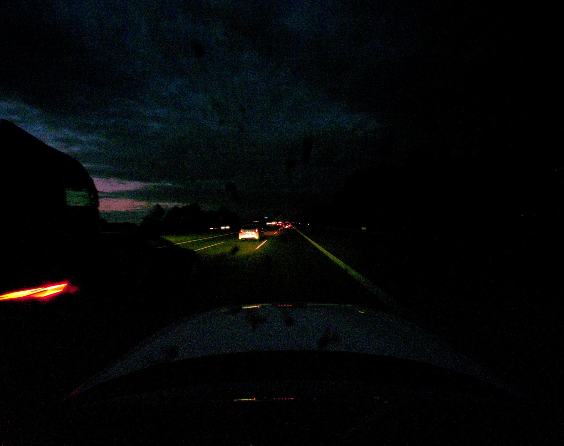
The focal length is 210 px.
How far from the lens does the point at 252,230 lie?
16529 mm

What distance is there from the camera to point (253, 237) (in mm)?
16366

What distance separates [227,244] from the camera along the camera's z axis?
51.6ft

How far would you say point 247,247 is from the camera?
13650 mm

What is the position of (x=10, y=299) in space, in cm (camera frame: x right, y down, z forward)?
(-242, 68, 185)

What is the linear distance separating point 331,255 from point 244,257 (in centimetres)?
396

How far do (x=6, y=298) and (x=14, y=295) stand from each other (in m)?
0.10

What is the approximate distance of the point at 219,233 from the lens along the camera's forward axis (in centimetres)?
3028

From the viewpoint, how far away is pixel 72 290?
236 centimetres

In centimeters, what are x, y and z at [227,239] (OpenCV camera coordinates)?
(-589, 177, 2109)

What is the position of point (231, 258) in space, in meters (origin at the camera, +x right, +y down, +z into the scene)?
(-2.38, 1.60, 9.27)

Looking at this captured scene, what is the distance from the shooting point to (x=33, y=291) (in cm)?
205

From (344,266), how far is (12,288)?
711cm

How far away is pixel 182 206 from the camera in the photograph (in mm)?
67352

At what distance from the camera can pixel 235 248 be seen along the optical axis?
524 inches

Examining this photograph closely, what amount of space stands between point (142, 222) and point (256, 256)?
170 ft
